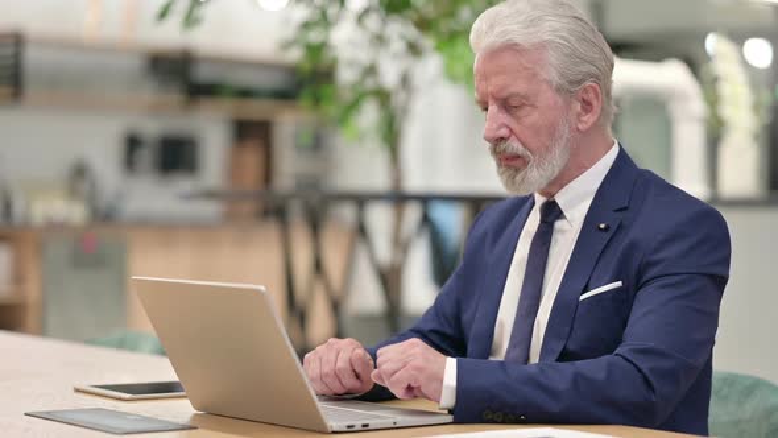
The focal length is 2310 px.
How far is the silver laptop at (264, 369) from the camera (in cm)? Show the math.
Opposite edges: (132, 277), (450, 421)
Actual size ~ 42.9 cm
Apparent size = sqrt((450 - 132)**2 + (421 - 277)**2) = 349 px
Depth = focal length * actual size / apparent size = 2310 * 42.9 / 349 = 284.0 cm
